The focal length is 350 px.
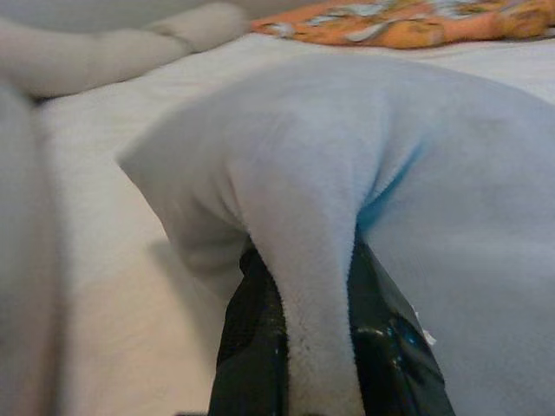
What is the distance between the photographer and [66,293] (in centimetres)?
33.1

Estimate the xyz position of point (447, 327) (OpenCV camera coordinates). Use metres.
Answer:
(0.038, 0.027, 0.083)

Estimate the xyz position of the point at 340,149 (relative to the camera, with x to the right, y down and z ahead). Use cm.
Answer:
(1.3, -1.3, 8.0)

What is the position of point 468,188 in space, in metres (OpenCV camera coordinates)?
(0.058, -0.007, 0.110)

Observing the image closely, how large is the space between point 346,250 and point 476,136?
8.8 centimetres

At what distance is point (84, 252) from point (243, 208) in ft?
1.331

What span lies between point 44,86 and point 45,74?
0.089 feet

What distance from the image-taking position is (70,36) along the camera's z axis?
2.997ft

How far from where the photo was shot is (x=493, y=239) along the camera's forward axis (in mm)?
98

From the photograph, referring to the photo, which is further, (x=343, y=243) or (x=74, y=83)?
(x=74, y=83)

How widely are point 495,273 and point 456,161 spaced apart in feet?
0.133

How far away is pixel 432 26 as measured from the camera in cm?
84.3

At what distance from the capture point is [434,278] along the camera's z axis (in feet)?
0.301

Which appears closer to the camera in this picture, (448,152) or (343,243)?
(343,243)

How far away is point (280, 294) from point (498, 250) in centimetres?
6.6

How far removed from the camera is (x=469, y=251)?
96 mm

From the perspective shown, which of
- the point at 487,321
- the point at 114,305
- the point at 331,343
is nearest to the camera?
the point at 331,343

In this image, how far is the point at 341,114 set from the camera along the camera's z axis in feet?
0.321

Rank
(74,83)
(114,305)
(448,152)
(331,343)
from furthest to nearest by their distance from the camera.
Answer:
(74,83)
(114,305)
(448,152)
(331,343)

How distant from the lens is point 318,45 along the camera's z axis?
0.972m

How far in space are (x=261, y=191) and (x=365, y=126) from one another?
0.137 feet

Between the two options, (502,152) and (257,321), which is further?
(502,152)

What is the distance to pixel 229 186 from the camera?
86 mm
